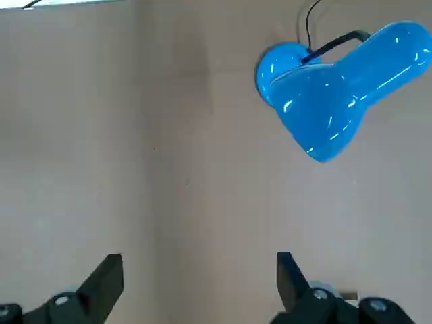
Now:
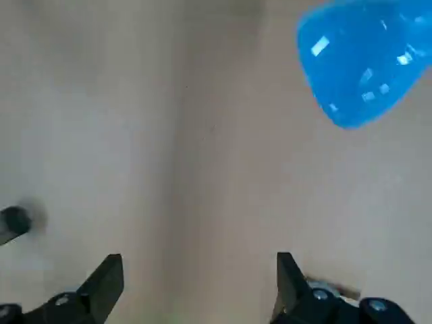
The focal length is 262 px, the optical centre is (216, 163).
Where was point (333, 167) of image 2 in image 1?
[303, 188]
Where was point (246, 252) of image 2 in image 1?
[249, 290]
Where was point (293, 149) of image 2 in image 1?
[266, 182]
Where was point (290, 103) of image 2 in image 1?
[253, 143]
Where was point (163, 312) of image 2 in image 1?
out of view
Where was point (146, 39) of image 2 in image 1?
[106, 114]
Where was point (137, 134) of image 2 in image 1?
[114, 206]
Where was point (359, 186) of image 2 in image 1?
[328, 199]
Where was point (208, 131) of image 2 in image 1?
[185, 185]
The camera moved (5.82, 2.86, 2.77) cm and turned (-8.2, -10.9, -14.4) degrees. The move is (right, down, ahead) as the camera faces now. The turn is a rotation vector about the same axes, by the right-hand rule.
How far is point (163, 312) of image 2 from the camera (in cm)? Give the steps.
Same point in image 1: out of view, so can't triangulate
Estimated depth ~ 67.8 cm
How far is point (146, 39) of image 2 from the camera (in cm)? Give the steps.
Same point in image 1: (106, 114)
Lens distortion: small
With the camera's turn undone = (106, 114) rotated by (8.2, 10.9, 14.4) degrees = (177, 58)
Disparity in x = 177 - 146 = 31 px
Pixels from centre = 177 - 216 = -39 px
Depth = (focal length * move right - pixels from centre * move ahead) / disparity = (262 * 5.82 - (-39) * 2.77) / 31 = (1524.84 - (-108.03)) / 31 = 1632.87 / 31 = 52.7 cm
